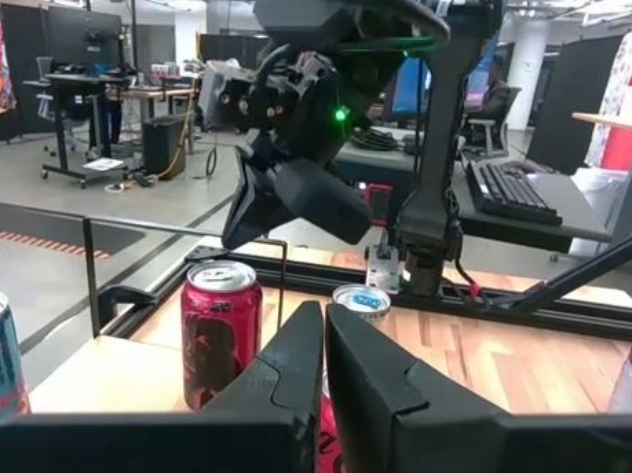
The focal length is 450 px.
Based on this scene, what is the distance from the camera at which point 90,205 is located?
134.64 inches

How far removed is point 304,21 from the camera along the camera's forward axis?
0.24 metres

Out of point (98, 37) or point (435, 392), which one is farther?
point (98, 37)

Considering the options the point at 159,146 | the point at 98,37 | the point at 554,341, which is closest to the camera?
the point at 554,341

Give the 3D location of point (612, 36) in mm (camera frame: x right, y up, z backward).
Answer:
(2620, 1779, -4156)

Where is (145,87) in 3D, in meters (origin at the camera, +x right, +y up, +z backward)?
(-1.757, 1.534, -4.470)

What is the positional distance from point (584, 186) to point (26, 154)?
17.447ft

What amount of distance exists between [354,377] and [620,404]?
327 mm

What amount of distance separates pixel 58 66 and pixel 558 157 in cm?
464.7

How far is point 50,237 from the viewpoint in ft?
9.19

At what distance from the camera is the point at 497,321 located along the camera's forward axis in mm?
665

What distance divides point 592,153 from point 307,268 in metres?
3.83

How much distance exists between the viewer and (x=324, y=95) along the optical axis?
30.4cm

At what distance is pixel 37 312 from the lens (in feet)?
6.61

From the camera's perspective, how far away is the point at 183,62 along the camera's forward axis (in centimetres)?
497.4

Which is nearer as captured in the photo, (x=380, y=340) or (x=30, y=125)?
(x=380, y=340)

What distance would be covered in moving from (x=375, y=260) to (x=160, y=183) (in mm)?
3776

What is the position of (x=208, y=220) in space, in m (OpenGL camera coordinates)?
(-0.824, 0.120, -3.360)

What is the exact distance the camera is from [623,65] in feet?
12.62

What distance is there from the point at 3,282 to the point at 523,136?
4.93m

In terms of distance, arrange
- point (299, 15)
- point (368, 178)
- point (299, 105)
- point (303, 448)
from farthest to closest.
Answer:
point (368, 178), point (299, 105), point (299, 15), point (303, 448)

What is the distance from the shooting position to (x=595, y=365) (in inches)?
22.95
